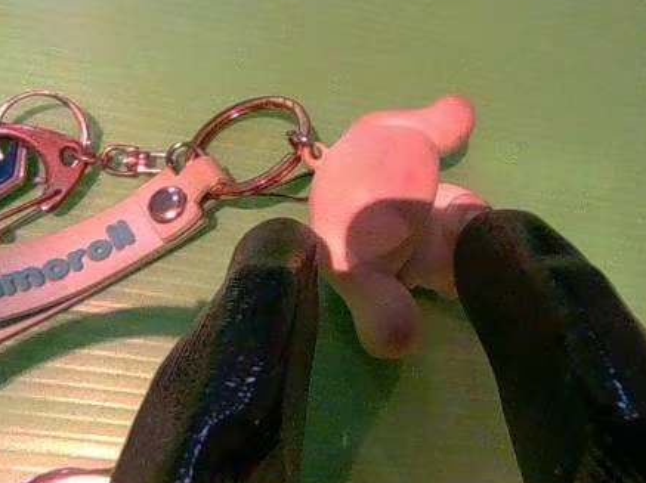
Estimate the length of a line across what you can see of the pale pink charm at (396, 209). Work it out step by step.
Physical size: about 4.6 cm
Opposite edges: (384, 112), (415, 346)
Size in the image = sqrt((415 - 384)^2 + (346 - 112)^2) = 236 px
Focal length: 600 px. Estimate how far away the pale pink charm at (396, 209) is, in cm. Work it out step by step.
Distance = focal length * physical size / size in the image = 600 * 4.6 / 236 = 11.7 cm
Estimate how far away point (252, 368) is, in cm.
6.3
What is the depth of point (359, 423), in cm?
10.6
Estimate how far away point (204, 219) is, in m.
0.120
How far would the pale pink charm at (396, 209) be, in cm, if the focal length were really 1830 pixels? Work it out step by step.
Distance = focal length * physical size / size in the image = 1830 * 4.6 / 236 = 35.7 cm
